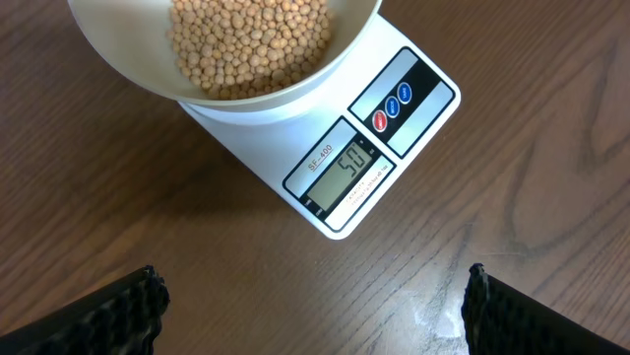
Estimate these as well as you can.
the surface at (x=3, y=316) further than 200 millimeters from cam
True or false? True.
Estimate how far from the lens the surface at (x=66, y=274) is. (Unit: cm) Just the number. 24.5
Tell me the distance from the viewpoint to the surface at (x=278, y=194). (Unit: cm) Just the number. 25.2
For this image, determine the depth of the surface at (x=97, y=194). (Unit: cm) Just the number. 25.1
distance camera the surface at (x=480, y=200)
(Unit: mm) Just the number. 253
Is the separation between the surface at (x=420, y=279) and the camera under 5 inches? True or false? False.
